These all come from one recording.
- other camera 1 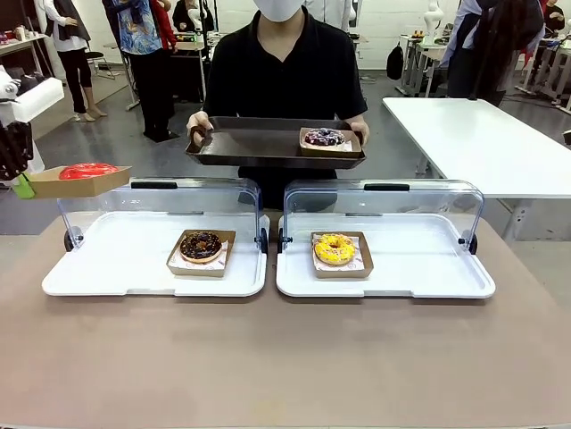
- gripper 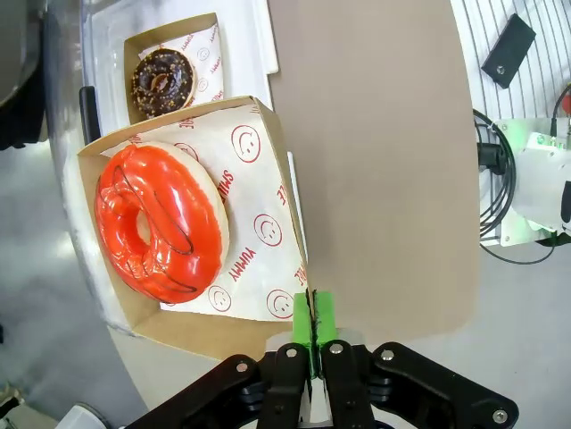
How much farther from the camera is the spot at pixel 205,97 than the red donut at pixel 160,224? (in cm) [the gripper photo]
Roughly 24 cm.
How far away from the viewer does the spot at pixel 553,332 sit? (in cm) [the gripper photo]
Roughly 99 cm.
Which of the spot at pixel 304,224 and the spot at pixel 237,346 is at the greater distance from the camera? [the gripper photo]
The spot at pixel 304,224.
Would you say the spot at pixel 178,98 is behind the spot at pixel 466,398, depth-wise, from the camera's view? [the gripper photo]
Yes.
